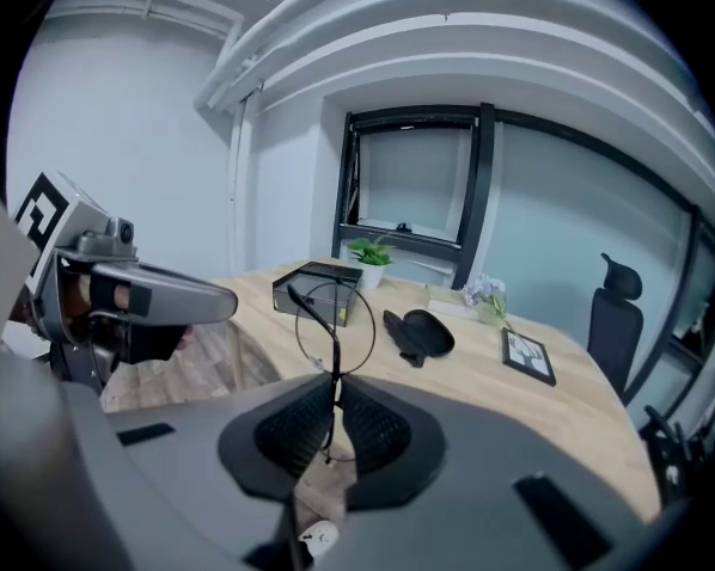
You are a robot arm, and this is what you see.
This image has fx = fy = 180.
<question>Work out which of the surface at (334, 195) and the surface at (272, 306) is closer to the camera.</question>
<answer>surface at (272, 306)</answer>
<question>Is the separation between the surface at (395, 175) and the camera under 52 cm?</question>
<answer>no</answer>
<question>Estimate the camera's range to the surface at (190, 218). (in centimetres) A rough figure will do.</question>
<answer>124</answer>
<question>Is the surface at (254, 218) farther from the camera than the surface at (292, 225)?</question>
<answer>yes</answer>
<question>What's the camera's distance to the surface at (208, 201)? (in centimetres) A rough figure will do.</question>
<answer>133</answer>
<question>How far is the surface at (208, 201) to the surface at (292, 225)? (in centimetres) A rough figure will do.</question>
<answer>105</answer>
